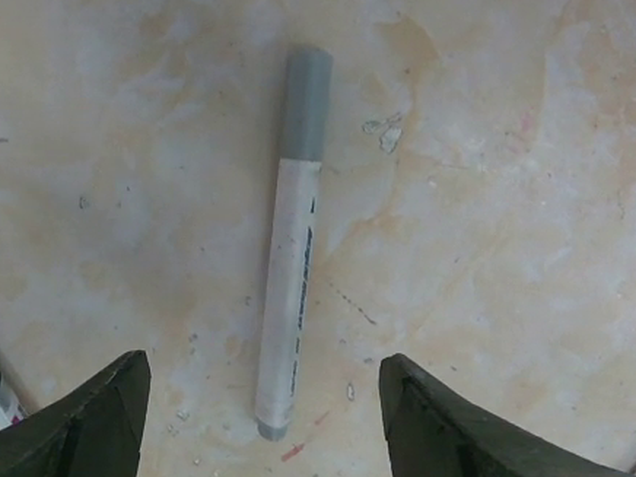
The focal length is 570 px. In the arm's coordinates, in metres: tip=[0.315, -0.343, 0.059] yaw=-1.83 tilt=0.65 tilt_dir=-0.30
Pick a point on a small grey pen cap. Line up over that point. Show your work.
Small grey pen cap: pixel (308, 63)
Going straight down, the gripper lands at: (263, 331)
Error right in the picture ≈ 0.013 m
Error up in the picture ≈ 0.082 m
Picture right, in the arm's axes = (cos(yaw), sin(yaw)) = (cos(-1.83), sin(-1.83)) = (-0.256, -0.967)
Picture up, in the arm's axes = (-sin(yaw), cos(yaw)) = (0.967, -0.256)
Move = error right × picture right + error up × picture up = 0.013 × (-0.256, -0.967) + 0.082 × (0.967, -0.256) = (0.076, -0.034) m
Target = tip + move = (0.315, -0.343) + (0.076, -0.034) = (0.391, -0.377) m
Length of the move = √(0.076² + (-0.034)²) = 0.083 m
Already lined up (within 0.02 m)? 0.083 ≥ 0.02, so no
